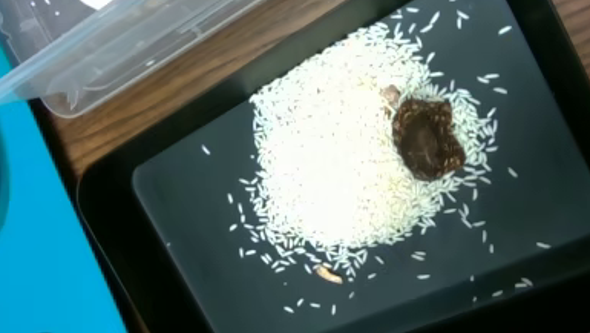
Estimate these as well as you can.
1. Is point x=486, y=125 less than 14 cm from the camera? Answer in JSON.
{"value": false}
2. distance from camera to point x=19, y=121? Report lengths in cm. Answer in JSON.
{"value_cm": 35.1}
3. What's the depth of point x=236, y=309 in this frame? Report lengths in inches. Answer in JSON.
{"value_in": 12.8}
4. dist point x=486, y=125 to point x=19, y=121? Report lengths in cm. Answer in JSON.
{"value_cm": 30.8}
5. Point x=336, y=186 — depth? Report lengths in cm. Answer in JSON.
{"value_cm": 28.6}
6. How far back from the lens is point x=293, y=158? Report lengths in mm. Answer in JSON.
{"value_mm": 291}
